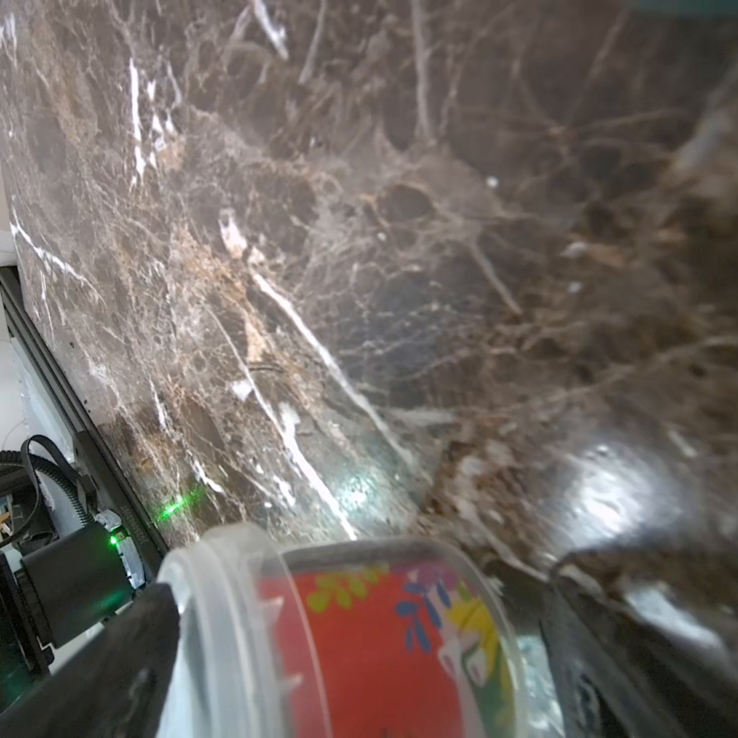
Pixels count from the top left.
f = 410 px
Q: Is the red-labelled jar at (x=366, y=652) inside 1 inch of the manipulator's finger tips? Yes or no?
A: yes
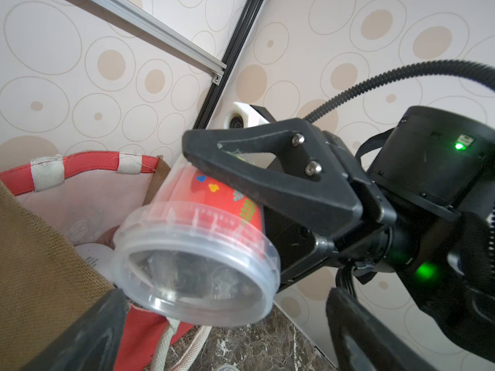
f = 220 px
Q: Is the bag at (x=19, y=269) inside 10 inches of the manipulator's finger tips? Yes or no?
A: yes
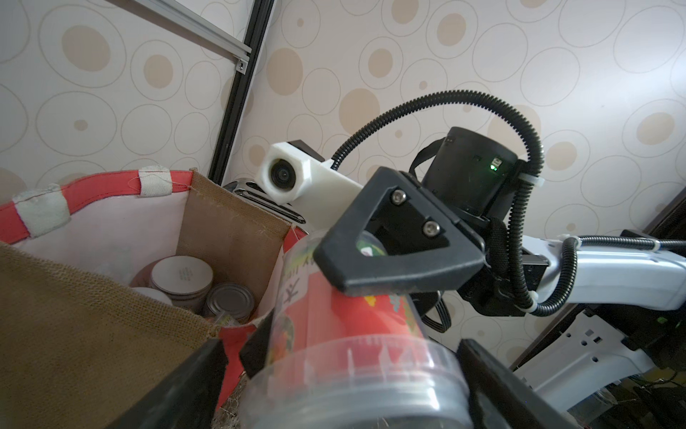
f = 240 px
Q: Is the white-lidded jar at (x=182, y=277) inside 9.4 inches of the manipulator's finger tips? Yes or no?
A: no
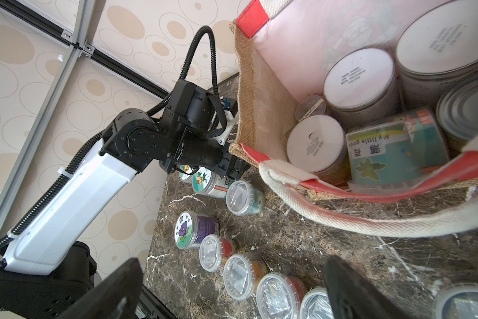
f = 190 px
Q: Is the canvas bag at (x=258, y=109) inside 10 inches of the manipulator's finger tips? Yes or no?
A: yes
